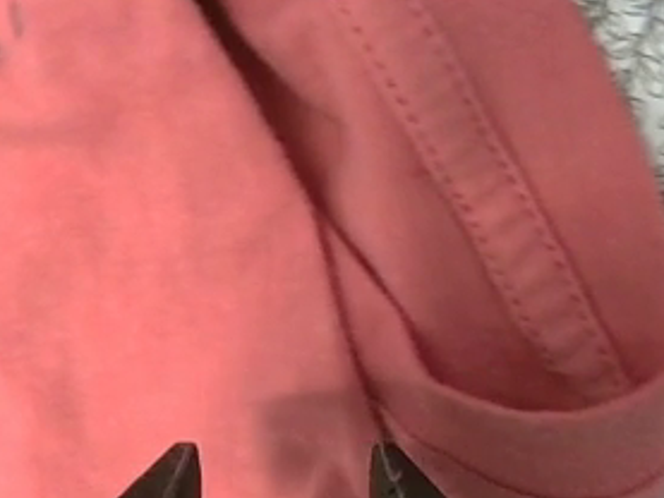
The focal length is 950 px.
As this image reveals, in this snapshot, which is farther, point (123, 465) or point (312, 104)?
point (123, 465)

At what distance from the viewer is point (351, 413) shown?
150 mm

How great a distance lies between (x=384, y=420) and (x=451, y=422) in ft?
0.046

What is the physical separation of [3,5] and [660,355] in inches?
4.57

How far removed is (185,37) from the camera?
0.139 m

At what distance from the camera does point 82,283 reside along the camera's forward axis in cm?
17.2

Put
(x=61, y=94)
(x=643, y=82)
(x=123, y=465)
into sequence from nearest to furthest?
(x=643, y=82) < (x=61, y=94) < (x=123, y=465)

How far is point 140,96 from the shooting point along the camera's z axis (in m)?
0.149

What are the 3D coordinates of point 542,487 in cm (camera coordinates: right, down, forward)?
(3.1, 3.5, 13.5)

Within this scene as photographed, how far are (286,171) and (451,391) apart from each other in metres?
0.042

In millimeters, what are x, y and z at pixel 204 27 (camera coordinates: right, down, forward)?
(-18, -31, 137)

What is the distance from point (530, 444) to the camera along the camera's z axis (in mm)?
133

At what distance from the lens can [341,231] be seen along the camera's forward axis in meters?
0.148

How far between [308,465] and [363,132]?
5.8 centimetres

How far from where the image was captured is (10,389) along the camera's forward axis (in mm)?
185

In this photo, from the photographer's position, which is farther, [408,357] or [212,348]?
[212,348]

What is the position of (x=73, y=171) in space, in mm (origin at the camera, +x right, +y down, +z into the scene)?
(-45, -13, 165)

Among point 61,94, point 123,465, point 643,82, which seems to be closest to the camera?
point 643,82

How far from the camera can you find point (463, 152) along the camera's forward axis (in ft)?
0.450

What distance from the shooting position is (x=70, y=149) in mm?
163

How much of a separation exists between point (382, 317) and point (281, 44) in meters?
0.043
